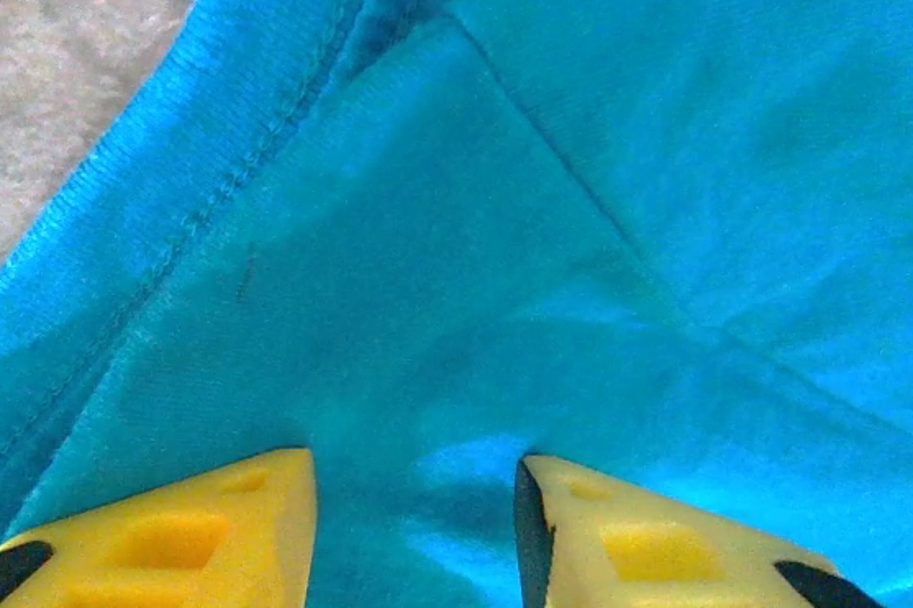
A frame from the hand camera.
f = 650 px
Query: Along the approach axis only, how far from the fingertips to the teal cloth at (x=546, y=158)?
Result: 0.010 m
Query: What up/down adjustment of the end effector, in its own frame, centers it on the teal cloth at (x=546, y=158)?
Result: up 0.047 m
